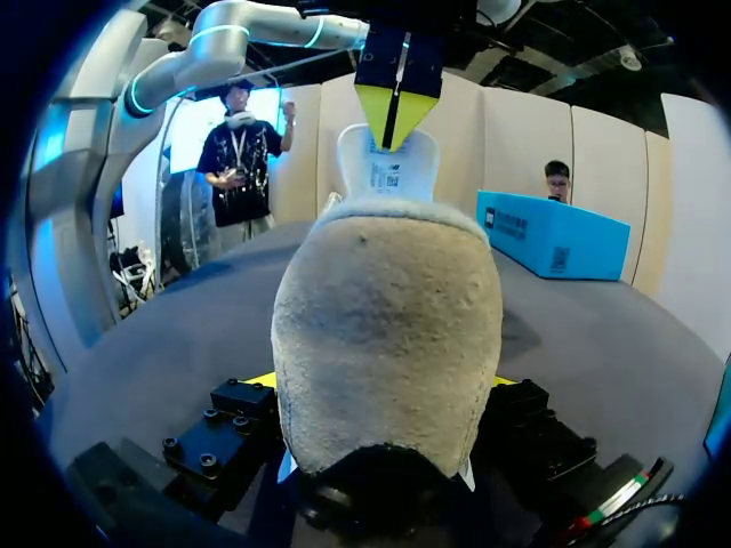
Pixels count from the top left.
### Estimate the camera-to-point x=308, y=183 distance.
1864mm

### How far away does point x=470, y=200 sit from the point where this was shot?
1690mm

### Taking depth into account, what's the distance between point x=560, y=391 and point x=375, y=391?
176mm

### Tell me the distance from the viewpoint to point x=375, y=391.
53mm

